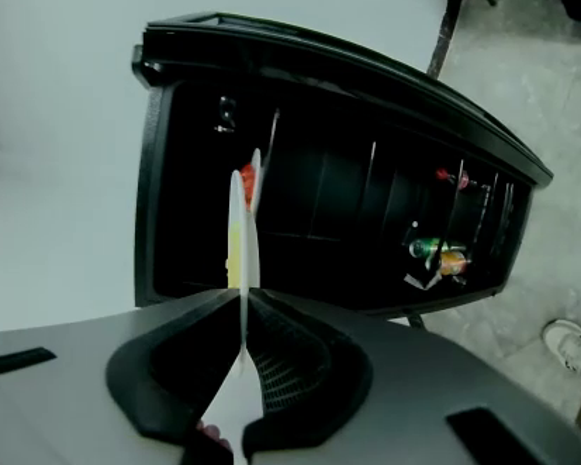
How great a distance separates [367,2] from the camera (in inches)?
21.31

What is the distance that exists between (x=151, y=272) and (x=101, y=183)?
106.4 centimetres

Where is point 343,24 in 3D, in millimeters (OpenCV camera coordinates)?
(257, -793, 601)

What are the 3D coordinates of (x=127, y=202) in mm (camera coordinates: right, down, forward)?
(-809, -121, 864)

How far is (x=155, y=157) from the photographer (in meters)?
0.228

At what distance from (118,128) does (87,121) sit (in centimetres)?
18.0

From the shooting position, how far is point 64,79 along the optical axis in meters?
0.459

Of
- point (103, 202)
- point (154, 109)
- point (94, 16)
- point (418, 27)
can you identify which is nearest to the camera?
point (154, 109)

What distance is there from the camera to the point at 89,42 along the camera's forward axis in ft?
1.324

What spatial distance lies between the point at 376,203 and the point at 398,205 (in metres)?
0.099

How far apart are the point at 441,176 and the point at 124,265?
42.15 inches

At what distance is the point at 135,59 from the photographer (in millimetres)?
148

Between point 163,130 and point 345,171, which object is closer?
point 163,130

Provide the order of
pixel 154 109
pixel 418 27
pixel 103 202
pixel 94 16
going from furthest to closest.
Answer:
pixel 103 202, pixel 418 27, pixel 94 16, pixel 154 109

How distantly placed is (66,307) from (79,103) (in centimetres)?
91.1

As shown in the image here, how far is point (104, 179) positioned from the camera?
870 mm

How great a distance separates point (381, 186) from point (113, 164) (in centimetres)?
124.1

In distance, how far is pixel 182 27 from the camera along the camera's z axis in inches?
5.32

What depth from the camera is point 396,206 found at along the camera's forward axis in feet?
2.339

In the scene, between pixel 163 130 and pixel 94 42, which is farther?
pixel 94 42

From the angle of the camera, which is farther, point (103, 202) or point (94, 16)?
point (103, 202)

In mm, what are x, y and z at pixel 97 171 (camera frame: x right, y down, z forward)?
(-1037, -289, 829)

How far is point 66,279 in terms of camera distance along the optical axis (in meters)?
0.539
